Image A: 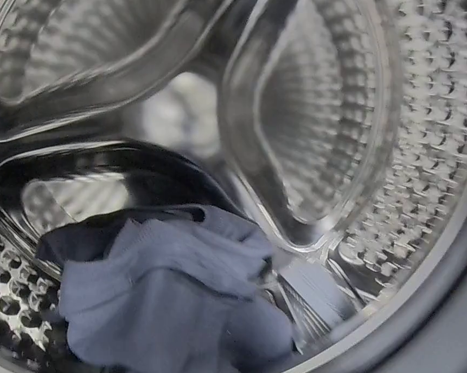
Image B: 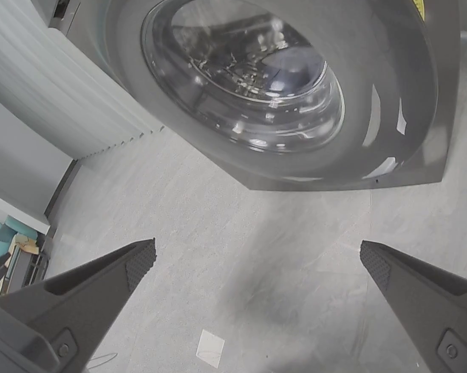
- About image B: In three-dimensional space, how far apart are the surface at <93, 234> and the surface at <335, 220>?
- About 1720mm.
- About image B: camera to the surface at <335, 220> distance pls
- 586mm, roughly.
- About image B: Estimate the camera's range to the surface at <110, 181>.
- About 1857mm.
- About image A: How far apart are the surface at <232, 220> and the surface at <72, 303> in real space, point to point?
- My estimate is 166mm.
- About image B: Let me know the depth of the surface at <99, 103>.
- Depth: 1533mm.
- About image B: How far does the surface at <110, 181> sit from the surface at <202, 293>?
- Estimated: 1517mm.
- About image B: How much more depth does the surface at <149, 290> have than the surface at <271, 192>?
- Approximately 172mm.
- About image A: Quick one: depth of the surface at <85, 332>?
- Depth: 168mm.
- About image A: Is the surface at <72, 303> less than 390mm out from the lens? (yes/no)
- yes
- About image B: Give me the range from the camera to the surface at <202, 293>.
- The surface at <202, 293> sits about 761mm away.
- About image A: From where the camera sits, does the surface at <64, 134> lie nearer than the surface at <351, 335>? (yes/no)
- no
